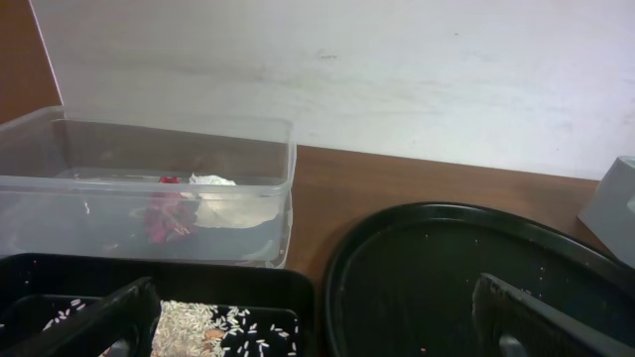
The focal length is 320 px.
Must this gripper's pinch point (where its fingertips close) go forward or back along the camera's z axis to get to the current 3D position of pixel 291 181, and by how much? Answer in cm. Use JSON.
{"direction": "forward", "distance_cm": 20.0}

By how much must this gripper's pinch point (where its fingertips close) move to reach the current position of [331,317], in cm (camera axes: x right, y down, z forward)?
(1.2, 8.5, 17.9)

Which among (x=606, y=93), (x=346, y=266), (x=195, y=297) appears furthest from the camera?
(x=606, y=93)

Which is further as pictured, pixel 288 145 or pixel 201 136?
pixel 201 136

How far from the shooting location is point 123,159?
461mm

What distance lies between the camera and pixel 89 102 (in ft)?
2.080

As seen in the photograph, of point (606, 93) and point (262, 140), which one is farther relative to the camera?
point (606, 93)

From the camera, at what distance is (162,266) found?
11.03 inches

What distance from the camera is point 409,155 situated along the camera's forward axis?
62.2 centimetres

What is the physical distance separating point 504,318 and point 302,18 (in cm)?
54.4

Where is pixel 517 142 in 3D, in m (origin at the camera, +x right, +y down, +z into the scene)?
(0.367, -0.069, 0.591)

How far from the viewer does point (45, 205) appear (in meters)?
0.275

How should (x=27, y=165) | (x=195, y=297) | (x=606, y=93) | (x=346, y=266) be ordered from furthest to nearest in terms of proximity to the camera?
(x=606, y=93)
(x=27, y=165)
(x=346, y=266)
(x=195, y=297)

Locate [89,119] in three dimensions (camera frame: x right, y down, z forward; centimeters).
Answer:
(-31.3, -8.2, 43.5)

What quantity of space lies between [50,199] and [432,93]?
0.546m

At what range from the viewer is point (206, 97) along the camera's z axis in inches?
23.84

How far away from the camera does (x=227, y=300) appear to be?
292 mm

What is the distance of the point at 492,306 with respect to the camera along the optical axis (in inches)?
3.37

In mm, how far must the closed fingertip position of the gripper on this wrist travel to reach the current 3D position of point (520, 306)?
52

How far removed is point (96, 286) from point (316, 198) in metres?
0.276

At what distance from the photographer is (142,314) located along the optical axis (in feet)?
0.285

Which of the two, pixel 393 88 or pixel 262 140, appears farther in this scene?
pixel 393 88

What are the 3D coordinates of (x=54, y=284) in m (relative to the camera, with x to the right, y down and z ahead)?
(-0.238, 0.094, 0.286)

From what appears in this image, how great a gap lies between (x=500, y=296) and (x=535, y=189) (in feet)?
1.873

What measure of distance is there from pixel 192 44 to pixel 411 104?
40.0 centimetres

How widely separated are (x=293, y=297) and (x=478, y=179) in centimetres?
42.5

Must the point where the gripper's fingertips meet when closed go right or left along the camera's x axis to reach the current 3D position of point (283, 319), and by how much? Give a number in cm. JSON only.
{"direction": "left", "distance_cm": 3.1}
